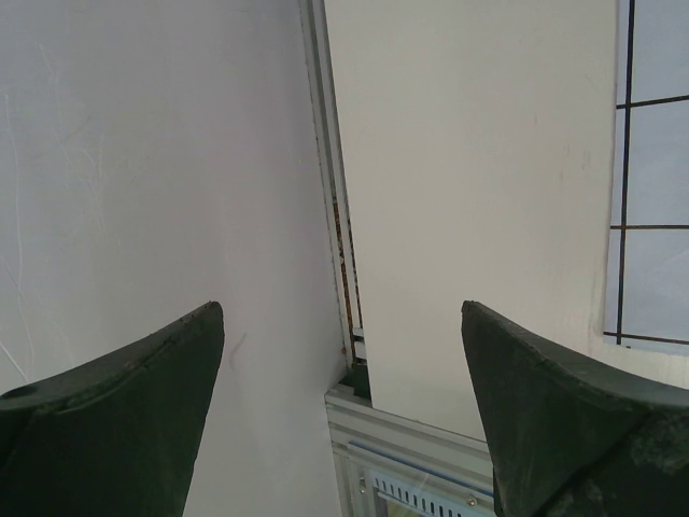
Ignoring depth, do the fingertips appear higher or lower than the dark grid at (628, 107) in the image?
lower
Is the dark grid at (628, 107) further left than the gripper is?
no
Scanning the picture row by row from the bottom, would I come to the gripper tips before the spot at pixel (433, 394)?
no
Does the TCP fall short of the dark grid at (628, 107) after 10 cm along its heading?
yes
